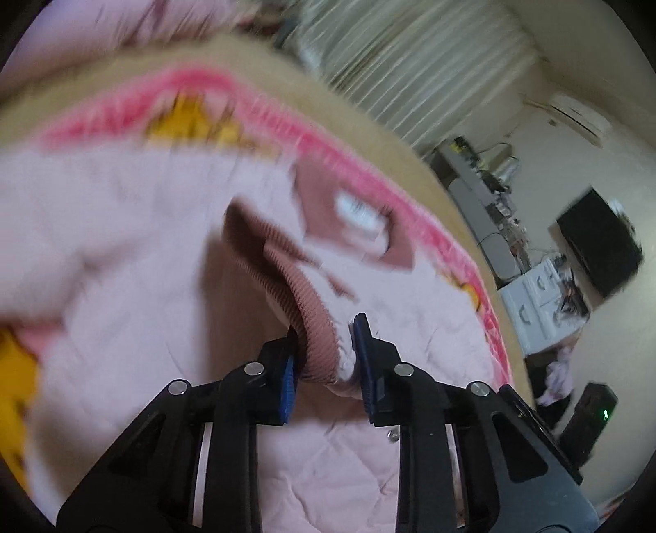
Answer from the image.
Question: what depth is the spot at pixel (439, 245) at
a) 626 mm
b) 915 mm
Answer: a

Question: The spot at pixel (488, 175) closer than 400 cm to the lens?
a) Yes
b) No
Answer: a

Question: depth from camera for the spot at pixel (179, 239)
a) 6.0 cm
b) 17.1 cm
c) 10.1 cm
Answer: b

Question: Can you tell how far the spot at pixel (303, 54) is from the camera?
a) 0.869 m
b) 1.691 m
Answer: b

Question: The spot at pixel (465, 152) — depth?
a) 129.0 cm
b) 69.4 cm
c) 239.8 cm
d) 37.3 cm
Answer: c

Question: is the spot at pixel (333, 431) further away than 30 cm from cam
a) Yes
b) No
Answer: b

